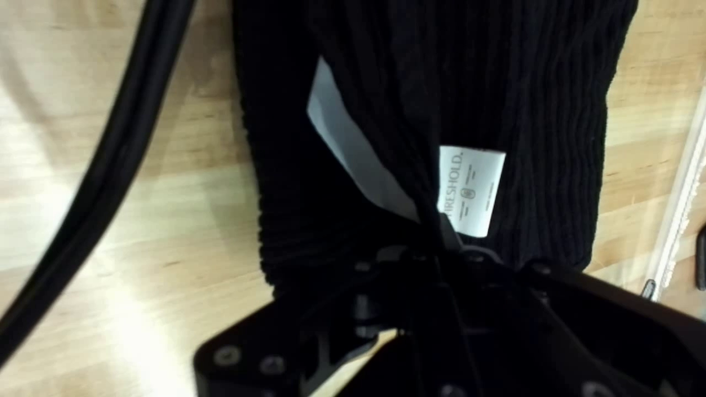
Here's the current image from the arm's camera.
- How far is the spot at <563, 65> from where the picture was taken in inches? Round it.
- About 7 in.
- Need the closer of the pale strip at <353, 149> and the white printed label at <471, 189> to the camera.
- The pale strip.
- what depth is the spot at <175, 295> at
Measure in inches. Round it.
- About 7 in.
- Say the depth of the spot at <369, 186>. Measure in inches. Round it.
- About 6 in.
